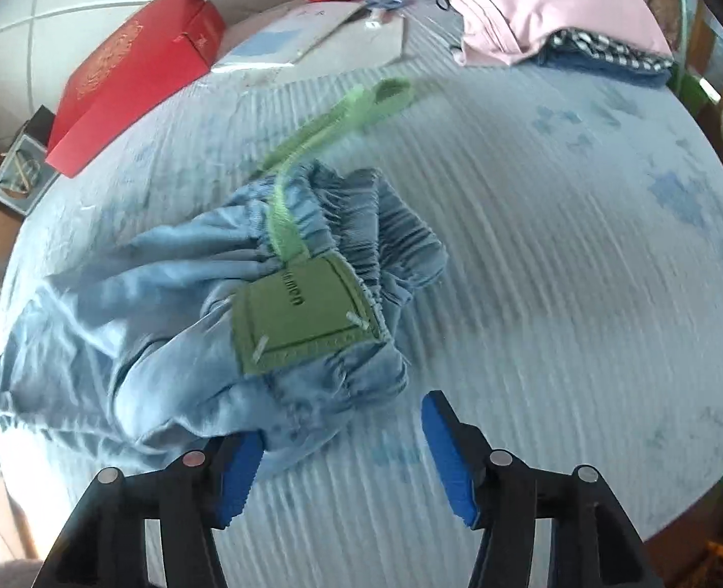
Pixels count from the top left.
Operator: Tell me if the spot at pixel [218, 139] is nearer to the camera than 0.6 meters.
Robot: Yes.
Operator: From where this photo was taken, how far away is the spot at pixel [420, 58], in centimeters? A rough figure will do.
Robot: I'd say 24 centimeters.
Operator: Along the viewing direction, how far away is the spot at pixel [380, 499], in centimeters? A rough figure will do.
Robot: It's roughly 14 centimeters from the lens.
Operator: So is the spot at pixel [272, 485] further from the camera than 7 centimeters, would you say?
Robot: Yes.
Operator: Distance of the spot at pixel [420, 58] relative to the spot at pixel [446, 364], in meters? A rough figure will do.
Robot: Roughly 0.29 meters.
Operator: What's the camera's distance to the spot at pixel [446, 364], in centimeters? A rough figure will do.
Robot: 16 centimeters, roughly.
